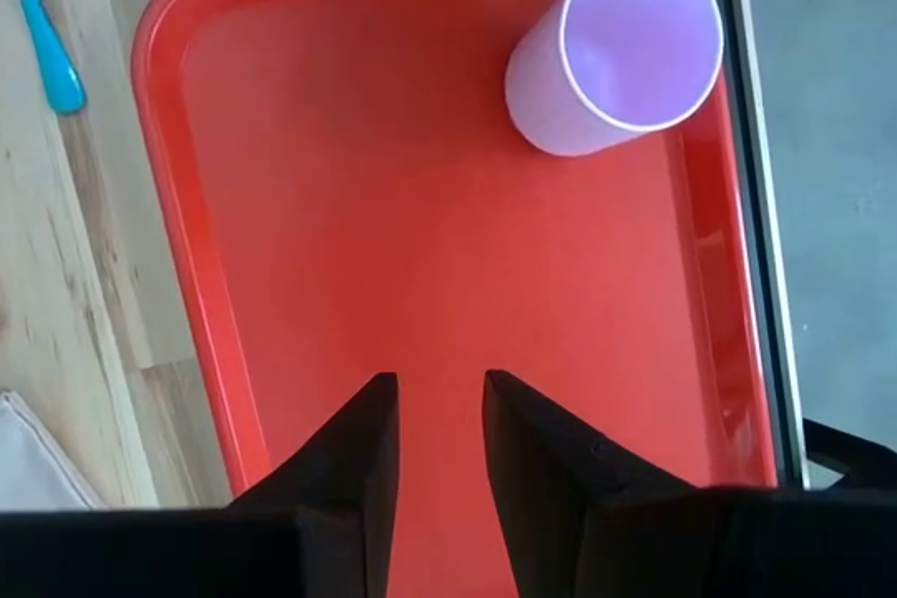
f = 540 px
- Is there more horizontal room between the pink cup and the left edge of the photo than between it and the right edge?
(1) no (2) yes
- (2) yes
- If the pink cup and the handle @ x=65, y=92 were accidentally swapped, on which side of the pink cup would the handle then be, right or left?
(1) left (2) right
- (2) right
